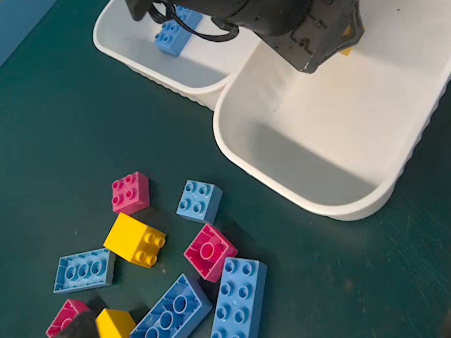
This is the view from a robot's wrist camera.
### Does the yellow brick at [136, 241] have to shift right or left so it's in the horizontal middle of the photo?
right

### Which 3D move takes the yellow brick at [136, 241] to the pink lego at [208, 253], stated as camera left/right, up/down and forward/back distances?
right: 0.068 meters, down: 0.005 meters and back: 0.014 meters

